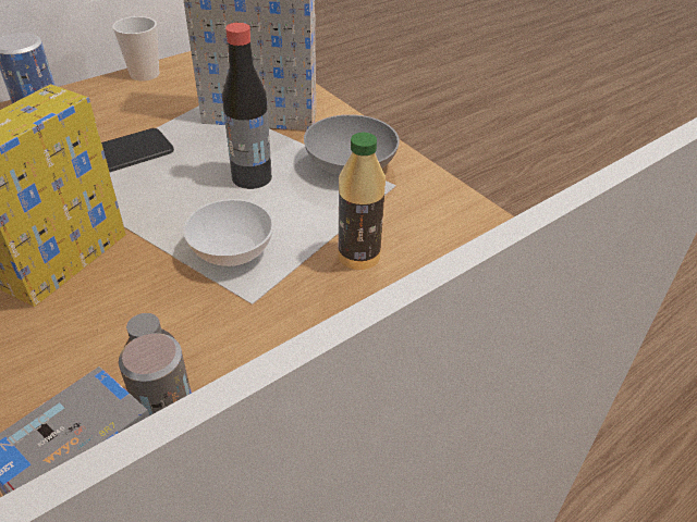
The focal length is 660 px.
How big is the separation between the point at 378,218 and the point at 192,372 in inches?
11.15

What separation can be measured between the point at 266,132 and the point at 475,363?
20.52 inches

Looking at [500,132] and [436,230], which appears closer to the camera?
[436,230]

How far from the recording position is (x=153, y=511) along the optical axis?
1.195 ft

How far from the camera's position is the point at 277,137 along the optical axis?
3.535 ft

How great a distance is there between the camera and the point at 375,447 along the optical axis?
50.4 centimetres

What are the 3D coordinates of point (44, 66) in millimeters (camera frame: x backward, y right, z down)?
(-1091, -499, -319)

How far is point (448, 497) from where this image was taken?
0.697m

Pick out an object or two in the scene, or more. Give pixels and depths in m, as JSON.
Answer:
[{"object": "bowl", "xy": [229, 231], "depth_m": 0.889}, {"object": "bottle", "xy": [361, 204], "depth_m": 0.780}, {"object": "cup", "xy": [138, 46], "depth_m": 1.161}, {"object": "can", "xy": [22, 64], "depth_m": 1.062}]

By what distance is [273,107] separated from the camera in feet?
3.511

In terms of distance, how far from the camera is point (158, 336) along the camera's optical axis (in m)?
0.586

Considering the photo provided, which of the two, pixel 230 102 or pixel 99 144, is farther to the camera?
pixel 230 102

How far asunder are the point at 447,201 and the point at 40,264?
0.545 meters

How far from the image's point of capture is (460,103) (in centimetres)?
277.5

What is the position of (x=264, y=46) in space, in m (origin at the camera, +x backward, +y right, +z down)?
(-1.001, -0.128, -0.326)

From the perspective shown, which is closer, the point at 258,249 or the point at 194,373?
the point at 194,373

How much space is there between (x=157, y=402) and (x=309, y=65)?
621 millimetres

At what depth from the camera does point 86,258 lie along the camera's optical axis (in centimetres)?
84.0
